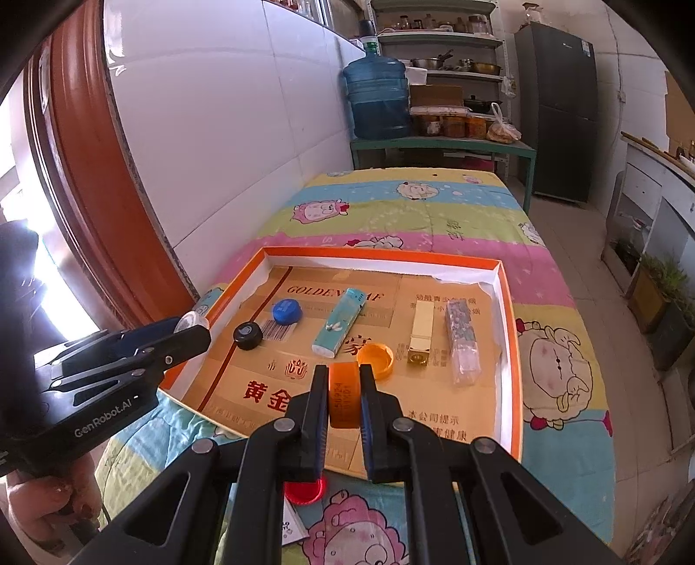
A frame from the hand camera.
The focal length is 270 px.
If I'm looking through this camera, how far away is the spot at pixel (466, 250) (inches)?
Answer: 12.9
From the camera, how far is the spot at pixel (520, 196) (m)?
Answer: 1.557
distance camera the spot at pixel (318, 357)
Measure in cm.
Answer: 23.7
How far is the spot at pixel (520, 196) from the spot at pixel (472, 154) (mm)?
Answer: 493
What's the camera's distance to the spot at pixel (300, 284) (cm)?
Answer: 32.5
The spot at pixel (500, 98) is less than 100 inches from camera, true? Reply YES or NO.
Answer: YES
